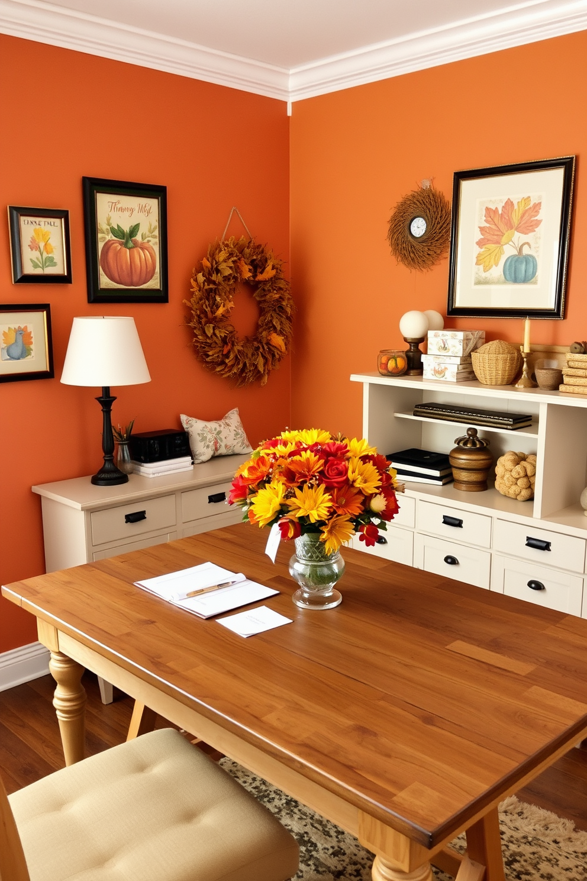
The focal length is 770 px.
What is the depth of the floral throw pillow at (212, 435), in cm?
385.7
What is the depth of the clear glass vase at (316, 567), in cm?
193.8
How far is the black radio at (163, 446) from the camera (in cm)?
357.2
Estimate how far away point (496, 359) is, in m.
3.223
